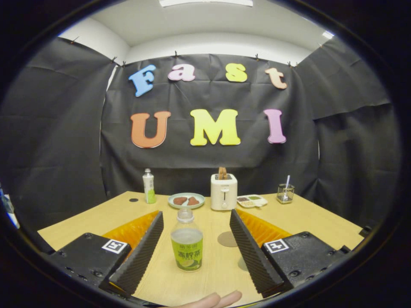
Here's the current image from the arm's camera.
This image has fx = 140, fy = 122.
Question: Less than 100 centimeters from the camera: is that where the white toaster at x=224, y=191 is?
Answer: Yes

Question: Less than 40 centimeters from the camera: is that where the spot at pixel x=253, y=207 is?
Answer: No

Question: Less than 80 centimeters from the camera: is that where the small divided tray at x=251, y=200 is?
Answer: Yes

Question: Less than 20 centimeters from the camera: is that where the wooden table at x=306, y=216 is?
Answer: No

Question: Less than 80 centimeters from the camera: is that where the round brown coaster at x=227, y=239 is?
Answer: Yes

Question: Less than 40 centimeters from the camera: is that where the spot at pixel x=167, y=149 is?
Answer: No

